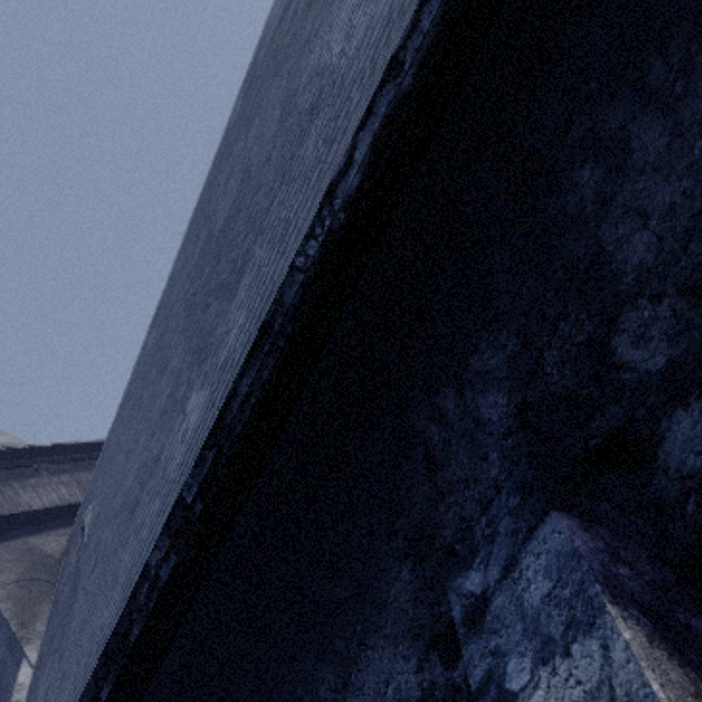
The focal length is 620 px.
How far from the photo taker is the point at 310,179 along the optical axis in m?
3.71

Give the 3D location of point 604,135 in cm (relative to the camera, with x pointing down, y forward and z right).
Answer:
(-82, 237, 98)

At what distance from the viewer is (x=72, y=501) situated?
41.2 feet

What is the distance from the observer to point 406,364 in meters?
2.87

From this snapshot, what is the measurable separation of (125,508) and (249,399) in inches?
160

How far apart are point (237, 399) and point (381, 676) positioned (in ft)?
5.02

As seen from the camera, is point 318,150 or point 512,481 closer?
point 512,481

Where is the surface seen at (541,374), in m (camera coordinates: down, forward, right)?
(0.10, 2.49, 0.79)

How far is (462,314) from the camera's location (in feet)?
8.87

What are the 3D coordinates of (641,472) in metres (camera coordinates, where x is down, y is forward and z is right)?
(0.46, 2.24, 1.11)

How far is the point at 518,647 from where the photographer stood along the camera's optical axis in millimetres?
1999

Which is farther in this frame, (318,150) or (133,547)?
(133,547)

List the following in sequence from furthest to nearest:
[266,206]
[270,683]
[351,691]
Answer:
[266,206], [270,683], [351,691]

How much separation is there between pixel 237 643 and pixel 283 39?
6039mm

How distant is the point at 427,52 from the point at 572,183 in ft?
2.42

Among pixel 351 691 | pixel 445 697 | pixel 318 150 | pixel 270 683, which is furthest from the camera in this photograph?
pixel 318 150

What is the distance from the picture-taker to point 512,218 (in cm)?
258

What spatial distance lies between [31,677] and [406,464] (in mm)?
9451

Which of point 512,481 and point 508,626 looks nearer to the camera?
point 508,626

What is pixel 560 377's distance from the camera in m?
2.44

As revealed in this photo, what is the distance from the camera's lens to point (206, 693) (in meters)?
3.64

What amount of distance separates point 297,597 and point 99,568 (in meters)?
4.16

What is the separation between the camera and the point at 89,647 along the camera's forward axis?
5.36 m
